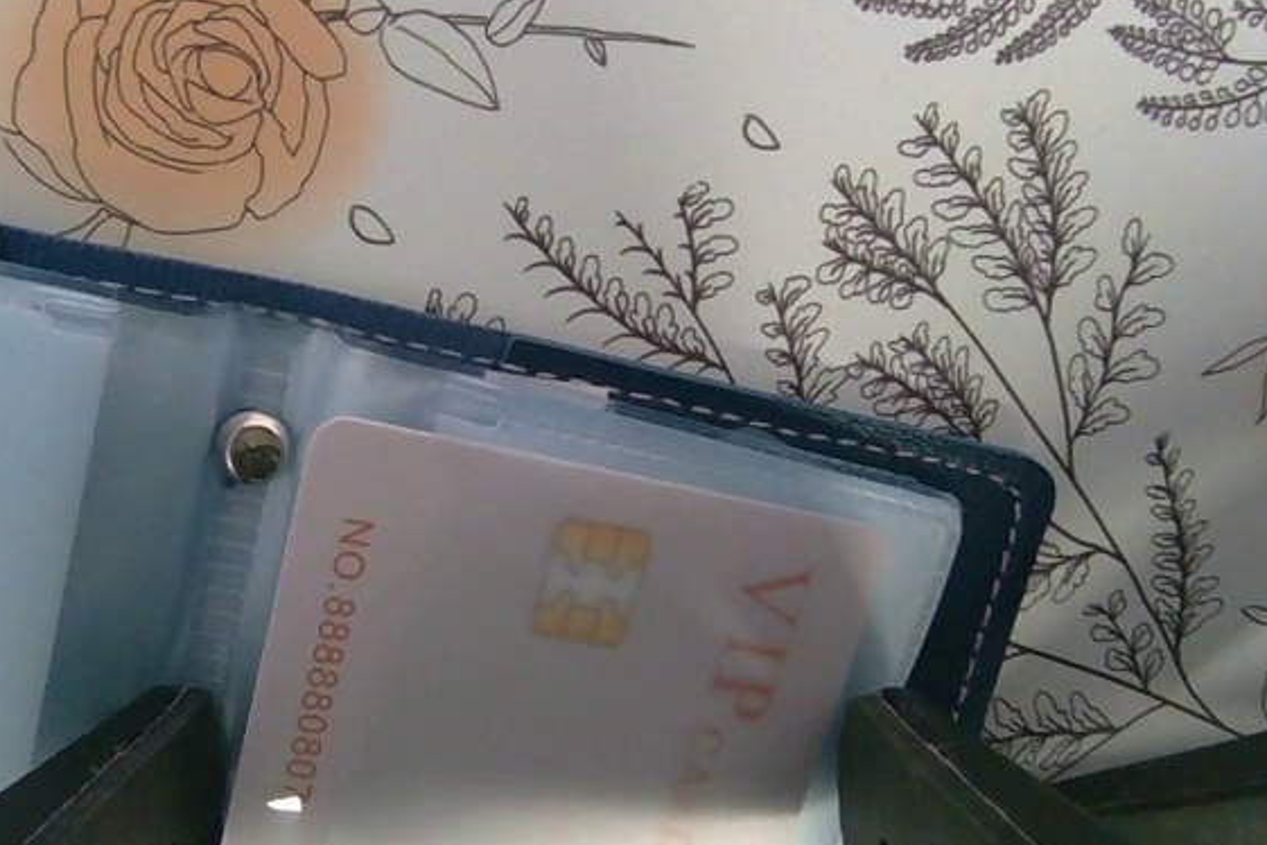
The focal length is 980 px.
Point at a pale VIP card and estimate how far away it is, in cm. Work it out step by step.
Position in the image: (565, 633)
Edges: (260, 671), (809, 781)
Apparent size = √((809 - 260)² + (781 - 671)²) = 560 px
Physical size ≈ 5.3 cm
Distance from the camera = focal length × physical size / apparent size = 980 × 5.3 / 560 = 9.3 cm
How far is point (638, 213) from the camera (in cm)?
9.2
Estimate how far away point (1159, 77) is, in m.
0.096
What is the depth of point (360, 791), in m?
0.091
